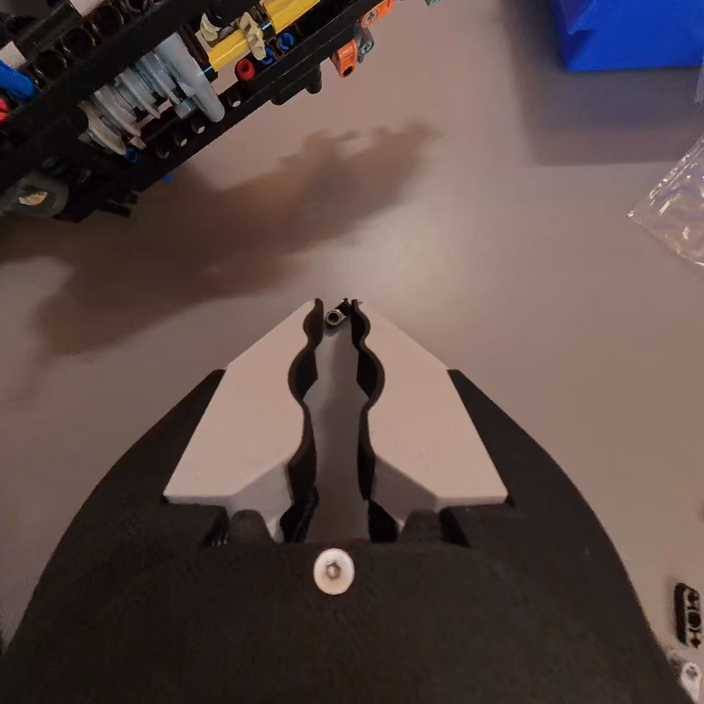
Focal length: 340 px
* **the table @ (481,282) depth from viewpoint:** 6.7 inches
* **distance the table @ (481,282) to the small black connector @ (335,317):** 3.0 inches
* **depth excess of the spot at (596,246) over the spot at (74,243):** 1.0 inches
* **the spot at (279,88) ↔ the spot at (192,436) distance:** 4.8 inches
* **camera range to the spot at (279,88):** 4.6 inches
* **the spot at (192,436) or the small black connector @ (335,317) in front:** the spot at (192,436)
